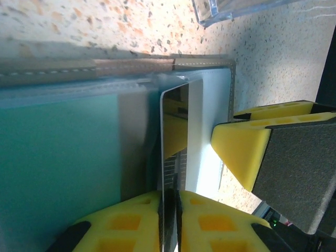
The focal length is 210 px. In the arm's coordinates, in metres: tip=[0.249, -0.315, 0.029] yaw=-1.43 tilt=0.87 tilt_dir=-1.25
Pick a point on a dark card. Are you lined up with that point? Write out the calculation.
Dark card: pixel (174, 152)
Where the gripper would land if lowered straight down: (153, 190)
Error right in the image ~ 0.013 m
Error up in the image ~ 0.016 m
Image right, in the arm's axes = (cos(yaw), sin(yaw)) = (cos(-1.43), sin(-1.43)) = (0.140, -0.990)
Image up, in the arm's axes = (-sin(yaw), cos(yaw)) = (0.990, 0.140)
Move = error right * image right + error up * image up = 0.013 * (0.140, -0.990) + 0.016 * (0.990, 0.140) = (0.018, -0.011) m
New position = tip + move = (0.249, -0.315) + (0.018, -0.011) = (0.267, -0.326) m
Distance to move = sqrt(0.018**2 + (-0.011)**2) = 0.021 m
Lined up (within 0.02 m)? 0.021 >= 0.02, so no
